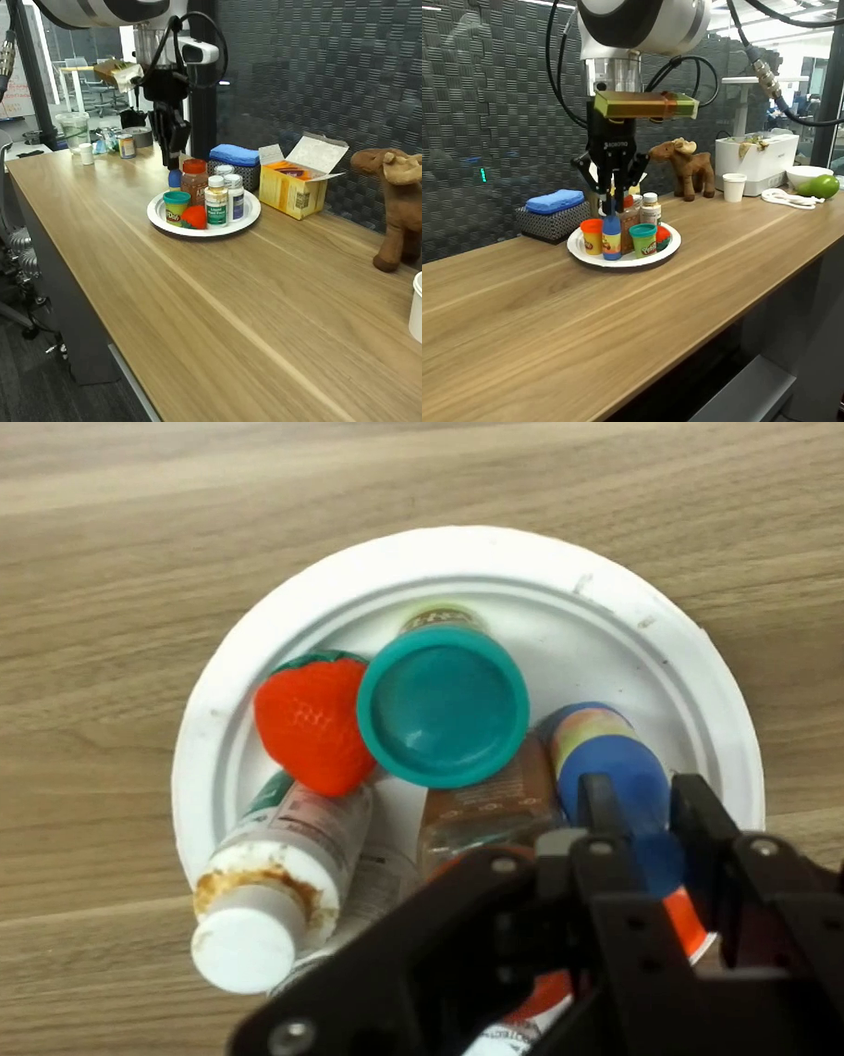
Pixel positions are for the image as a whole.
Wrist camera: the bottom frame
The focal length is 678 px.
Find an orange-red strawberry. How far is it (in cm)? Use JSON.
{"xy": [310, 727], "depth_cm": 21.3}
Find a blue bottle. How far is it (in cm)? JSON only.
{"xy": [617, 760], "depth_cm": 19.4}
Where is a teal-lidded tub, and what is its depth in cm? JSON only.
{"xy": [443, 705], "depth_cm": 20.1}
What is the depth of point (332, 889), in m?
0.195
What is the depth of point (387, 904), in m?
0.238
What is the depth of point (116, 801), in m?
0.263
